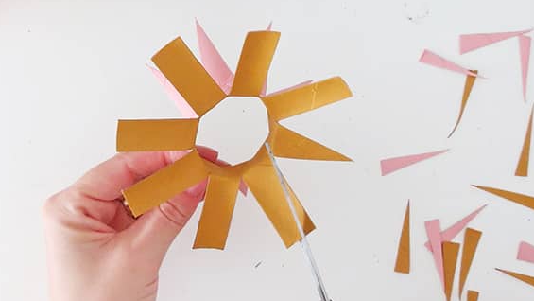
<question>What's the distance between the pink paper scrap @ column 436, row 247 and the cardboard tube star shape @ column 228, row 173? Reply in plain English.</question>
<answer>The segment joining the pink paper scrap @ column 436, row 247 and the cardboard tube star shape @ column 228, row 173 has a length of 108 mm.</answer>
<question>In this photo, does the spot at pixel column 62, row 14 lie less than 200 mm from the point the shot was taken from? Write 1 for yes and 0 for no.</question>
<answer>0</answer>
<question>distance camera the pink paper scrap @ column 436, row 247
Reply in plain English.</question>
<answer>The camera is separated from the pink paper scrap @ column 436, row 247 by 471 mm.</answer>
